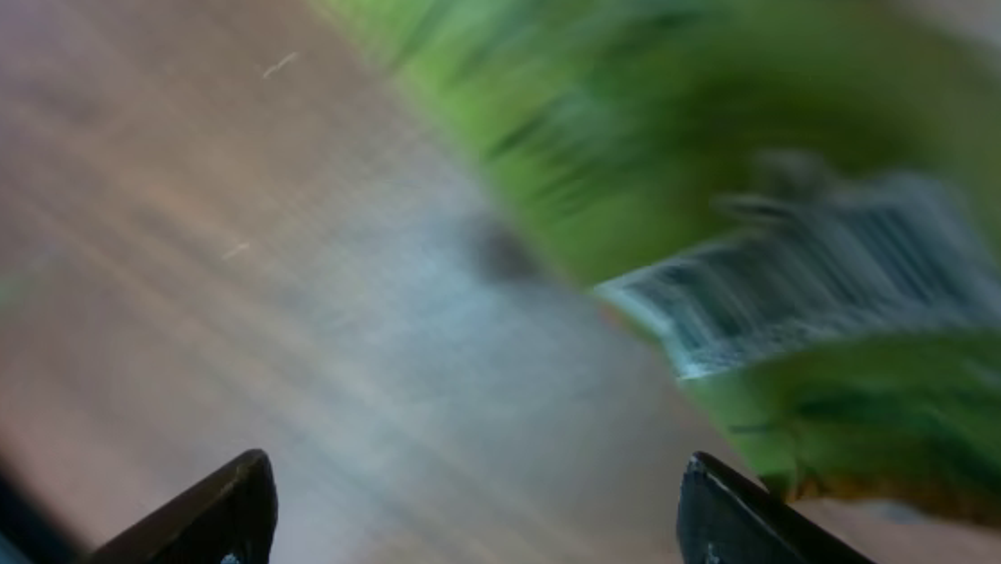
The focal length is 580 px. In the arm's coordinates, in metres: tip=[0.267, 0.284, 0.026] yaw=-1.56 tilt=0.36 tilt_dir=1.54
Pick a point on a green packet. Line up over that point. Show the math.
Green packet: at (759, 155)
Where the gripper would land: (532, 369)
Offset right in the image ≈ 0.036 m
Offset up in the image ≈ 0.050 m
Image right, in the arm's axes = (cos(yaw), sin(yaw)) = (cos(-1.56), sin(-1.56)) = (0.011, -1.000)
Image up, in the arm's axes = (-sin(yaw), cos(yaw)) = (1.000, 0.011)
Move = offset right × image right + offset up × image up = 0.036 × (0.011, -1.000) + 0.050 × (1.000, 0.011) = (0.050, -0.035) m
Goal = tip + move = (0.267, 0.284) + (0.050, -0.035) = (0.317, 0.249) m
Distance to move = √(0.050² + (-0.035)²) = 0.061 m
Already lined up (within 0.02 m)? 0.061 ≥ 0.02, so no
